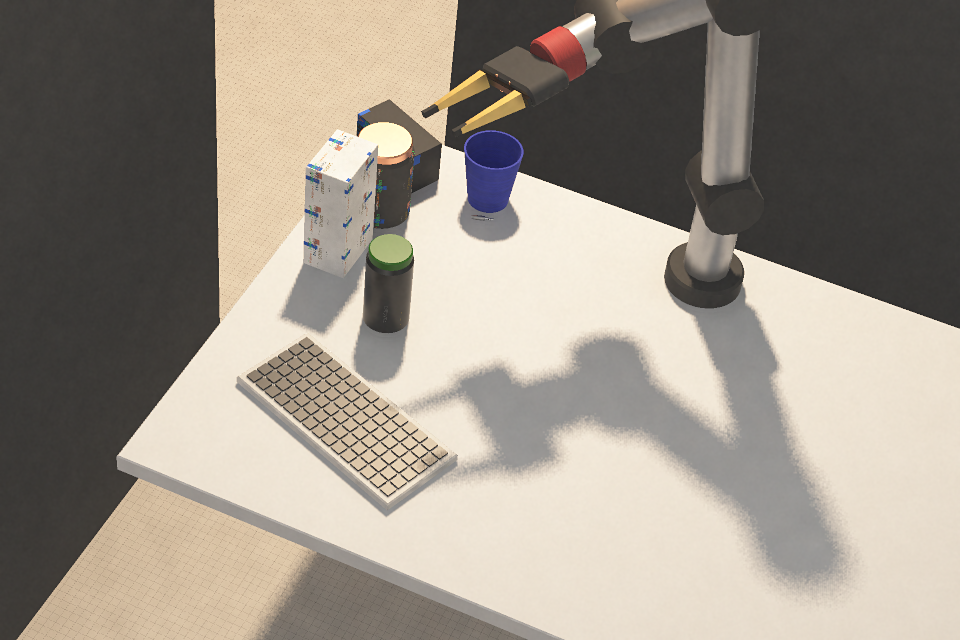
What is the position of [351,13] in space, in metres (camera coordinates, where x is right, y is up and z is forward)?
(-0.300, 0.716, 4.474)

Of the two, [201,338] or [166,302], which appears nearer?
[166,302]

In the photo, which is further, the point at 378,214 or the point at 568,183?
the point at 568,183

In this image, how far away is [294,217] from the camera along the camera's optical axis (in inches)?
156.49

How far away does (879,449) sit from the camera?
2654 mm

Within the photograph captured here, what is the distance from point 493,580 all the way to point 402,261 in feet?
1.54

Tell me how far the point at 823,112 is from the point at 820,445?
2.265 ft

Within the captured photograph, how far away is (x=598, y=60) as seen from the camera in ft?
8.42

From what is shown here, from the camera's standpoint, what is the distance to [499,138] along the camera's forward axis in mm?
2908

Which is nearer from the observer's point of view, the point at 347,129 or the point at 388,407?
the point at 388,407

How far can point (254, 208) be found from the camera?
3.98m

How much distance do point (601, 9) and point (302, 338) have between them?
2.025 feet

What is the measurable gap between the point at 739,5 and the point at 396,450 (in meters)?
0.73

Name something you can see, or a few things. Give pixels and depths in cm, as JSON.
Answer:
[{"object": "keyboard", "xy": [347, 420], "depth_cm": 258.9}, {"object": "cup", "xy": [491, 169], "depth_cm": 284.2}]

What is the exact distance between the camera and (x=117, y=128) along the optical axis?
9.441 ft

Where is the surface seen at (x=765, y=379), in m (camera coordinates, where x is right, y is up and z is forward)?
(0.407, -0.085, 2.729)

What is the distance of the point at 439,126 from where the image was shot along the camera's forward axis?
4.22m

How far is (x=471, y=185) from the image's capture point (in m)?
2.89
